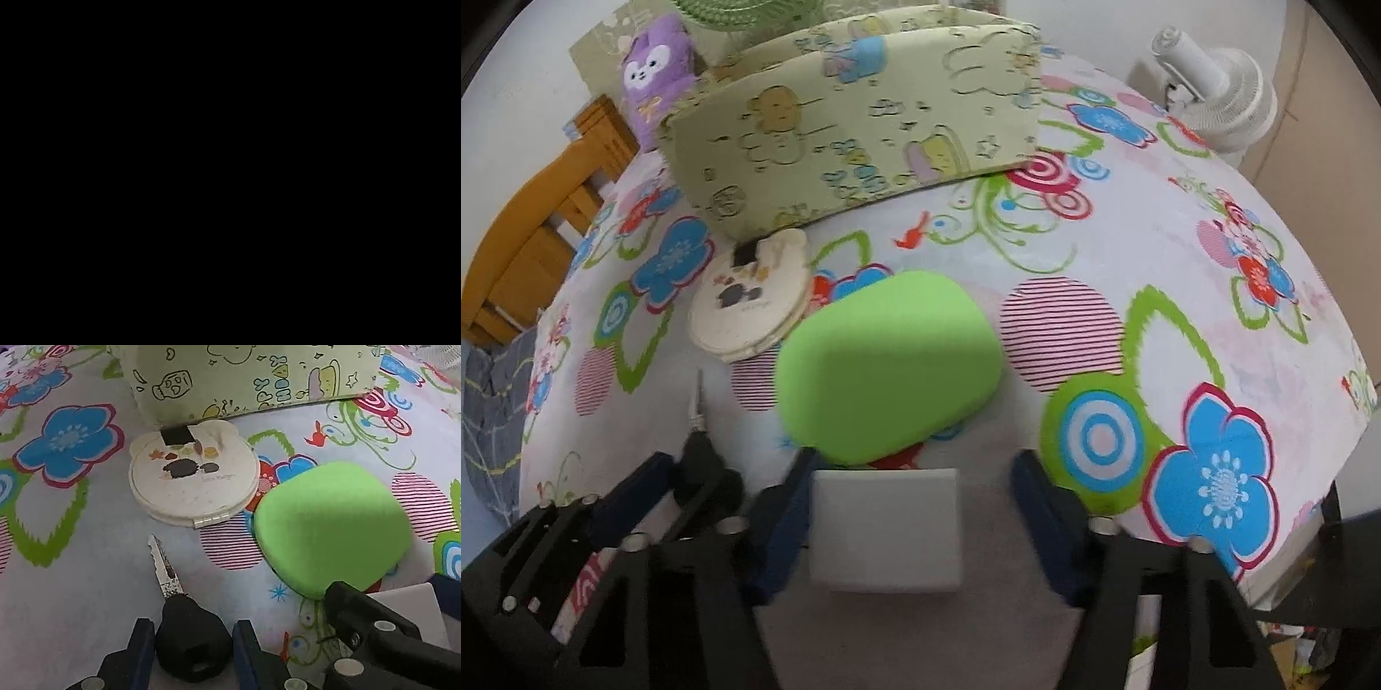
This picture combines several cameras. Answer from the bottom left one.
1. width check, the round compact @ (195, 472) vs 4 cm: is it wider
Yes.
2. For my depth test, please say which of the key @ (181, 625) and the round compact @ (195, 472) is the farther object.
round compact
